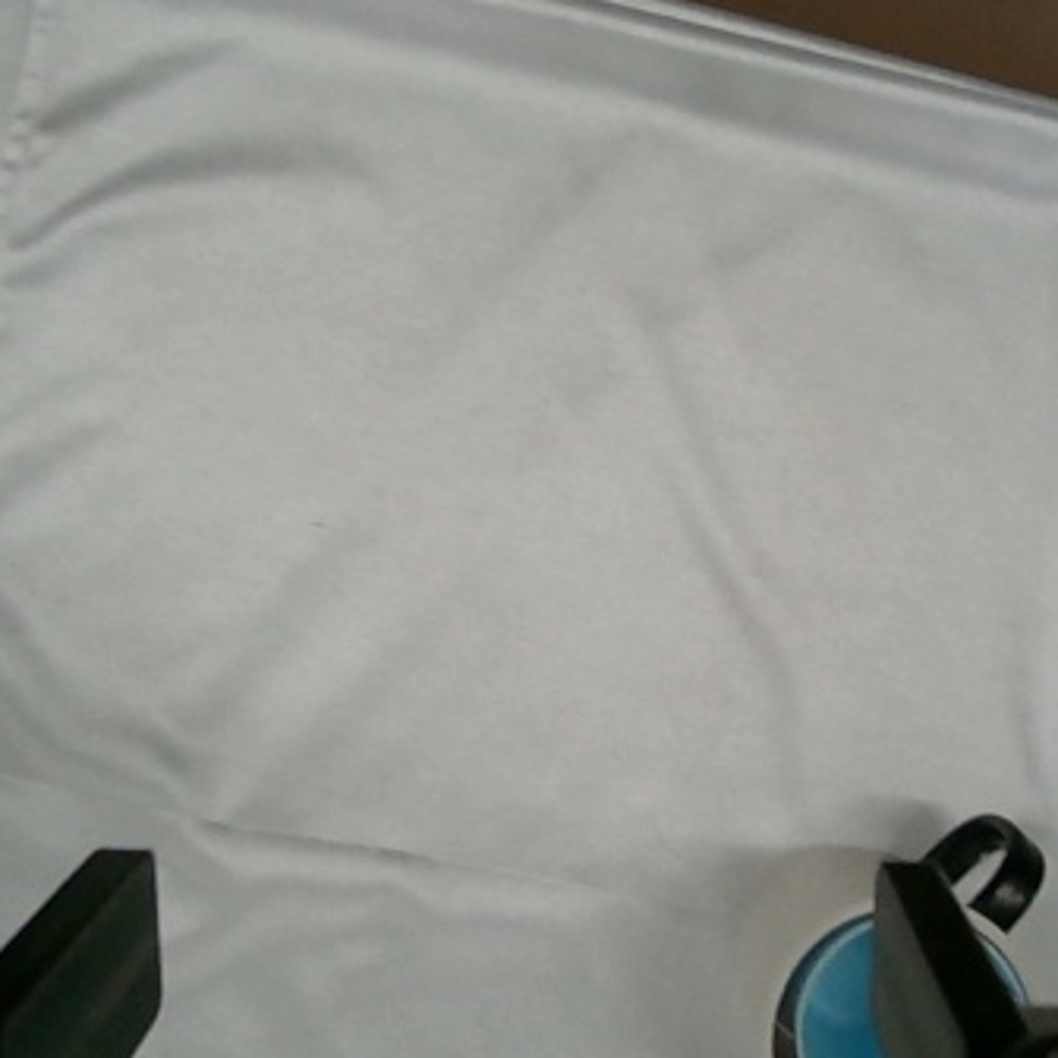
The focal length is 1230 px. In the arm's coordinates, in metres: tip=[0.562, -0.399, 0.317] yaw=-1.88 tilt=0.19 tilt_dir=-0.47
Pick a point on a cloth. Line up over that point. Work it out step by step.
Cloth: at (464, 448)
Spot straight below the gripper: (547, 697)
Error right in the image ≈ -0.032 m
Error up in the image ≈ 0.098 m
Image right, in the arm's axes = (cos(yaw), sin(yaw)) = (cos(-1.88), sin(-1.88)) = (-0.304, -0.953)
Image up, in the arm's axes = (-sin(yaw), cos(yaw)) = (0.953, -0.304)
Move = error right × image right + error up × image up = -0.032 × (-0.304, -0.953) + 0.098 × (0.953, -0.304) = (0.103, 0.001) m
Goal = tip + move = (0.562, -0.399) + (0.103, 0.001) = (0.665, -0.398) m
Length of the move = √(0.103² + 0.001²) = 0.103 m
Lined up to begin with (within 0.02 m)? 0.103 ≥ 0.02, so no
